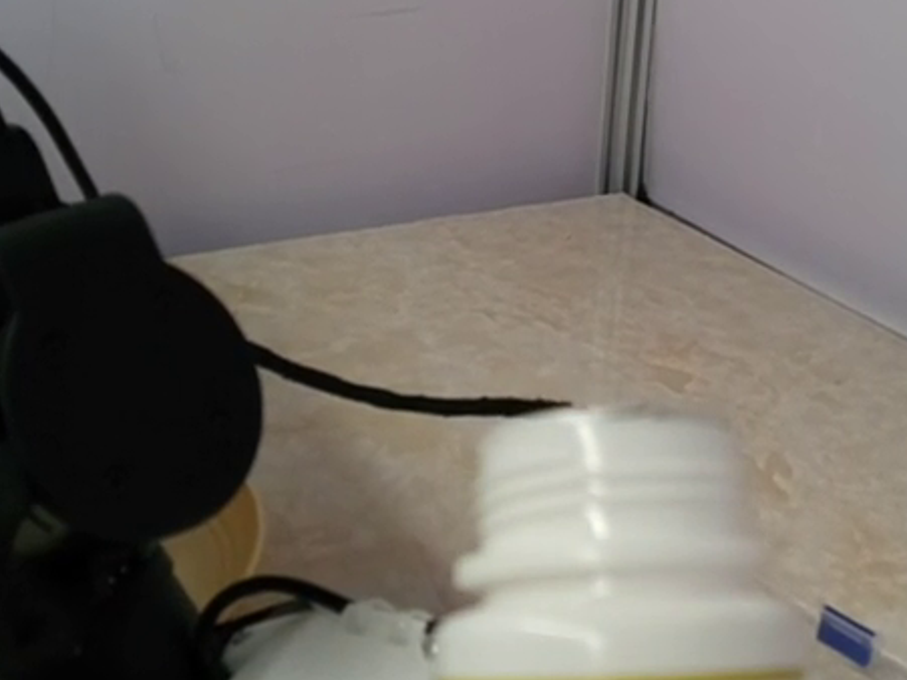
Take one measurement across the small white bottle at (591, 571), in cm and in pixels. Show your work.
Physical size ≈ 2.6 cm
Edge pixels: (457, 571), (755, 571)
Apparent size = 755 − 457 = 298 px
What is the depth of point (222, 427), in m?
0.199
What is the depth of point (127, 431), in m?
0.183
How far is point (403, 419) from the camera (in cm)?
58.0
